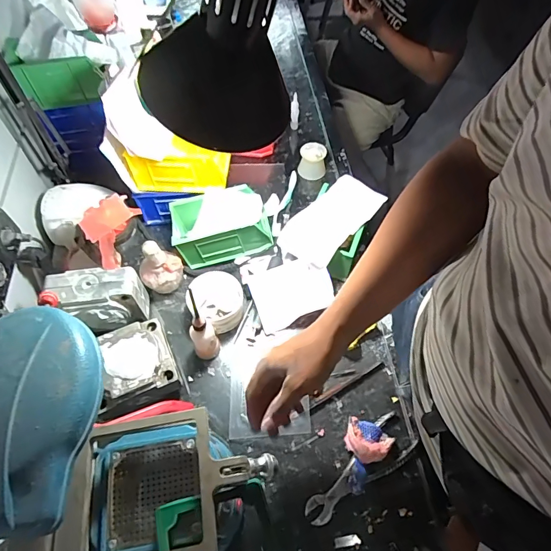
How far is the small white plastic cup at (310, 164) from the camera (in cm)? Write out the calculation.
Opposite edges: (312, 142), (312, 181)
Real size ≈ 8.6 cm
Size in pixels = 181 - 142 = 39 px
Focal length ≈ 400 px
Distance = focal length * real size / size in pixels = 400 * 8.6 / 39 = 88.2 cm
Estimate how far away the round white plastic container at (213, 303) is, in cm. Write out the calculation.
Opposite edges: (208, 271), (232, 330)
Real size ≈ 10.9 cm
Size in pixels = sqrt((232 - 208)^2 + (330 - 271)^2) = 64 px
Distance = focal length * real size / size in pixels = 400 * 10.9 / 64 = 68.1 cm
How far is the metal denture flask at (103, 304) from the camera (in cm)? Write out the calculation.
Opposite edges: (58, 306), (148, 296)
Real size ≈ 15.1 cm
Size in pixels = sqrt((148 - 58)^2 + (306 - 296)^2) = 91 px
Distance = focal length * real size / size in pixels = 400 * 15.1 / 91 = 66.4 cm
